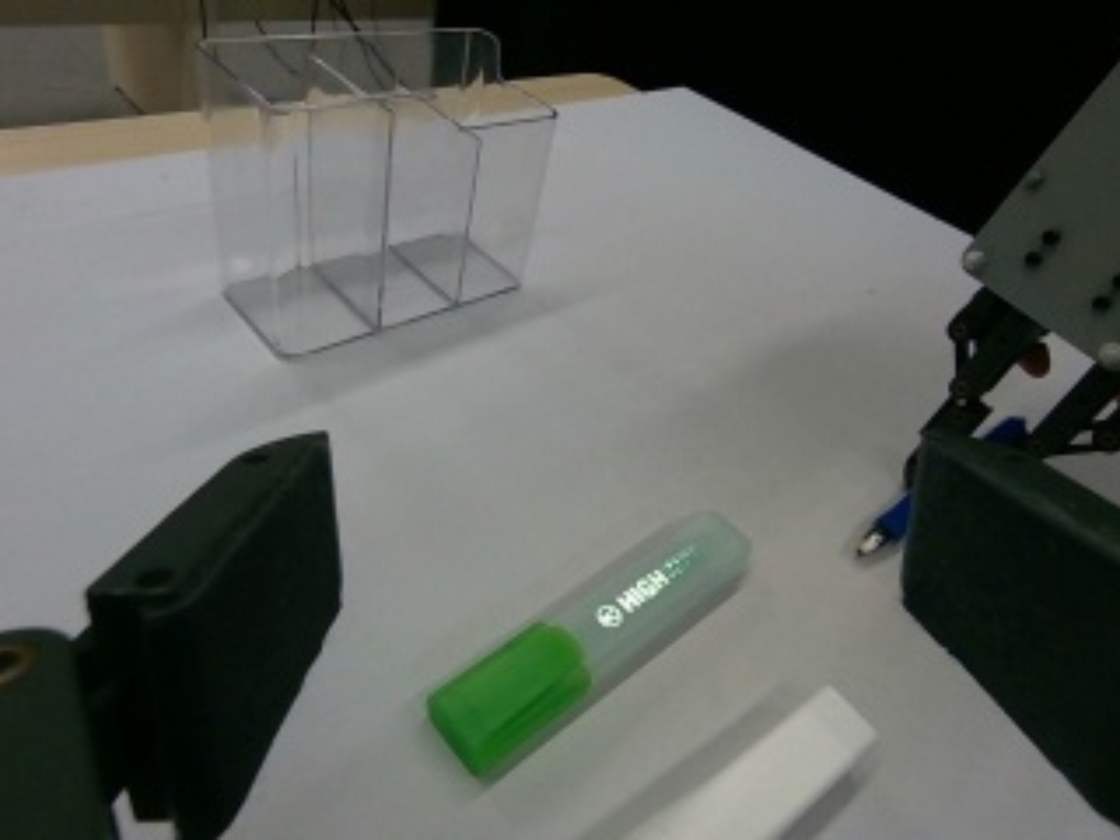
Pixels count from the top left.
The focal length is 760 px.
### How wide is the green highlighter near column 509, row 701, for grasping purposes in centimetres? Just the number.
2.8

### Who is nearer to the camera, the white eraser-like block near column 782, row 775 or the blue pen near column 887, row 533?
white eraser-like block

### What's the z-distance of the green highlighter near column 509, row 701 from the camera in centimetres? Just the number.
20.1

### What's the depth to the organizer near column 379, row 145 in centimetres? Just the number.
26.6

